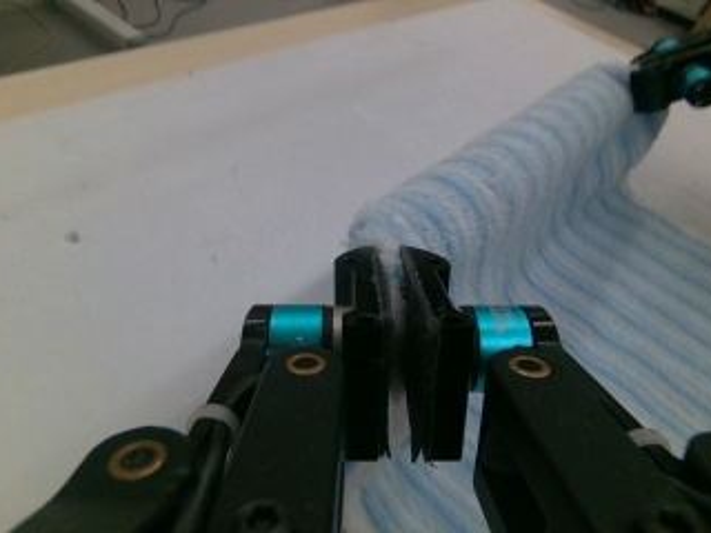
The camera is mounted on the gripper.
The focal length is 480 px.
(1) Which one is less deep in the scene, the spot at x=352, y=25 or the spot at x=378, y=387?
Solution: the spot at x=378, y=387
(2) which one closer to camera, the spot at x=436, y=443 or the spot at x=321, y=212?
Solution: the spot at x=436, y=443
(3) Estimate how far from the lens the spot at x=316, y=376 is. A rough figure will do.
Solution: approximately 7 cm
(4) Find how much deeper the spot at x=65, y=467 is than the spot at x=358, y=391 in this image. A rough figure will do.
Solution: approximately 6 cm
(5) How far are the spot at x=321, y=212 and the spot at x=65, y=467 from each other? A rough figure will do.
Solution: approximately 15 cm
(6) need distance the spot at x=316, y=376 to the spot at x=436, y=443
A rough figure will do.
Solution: approximately 3 cm
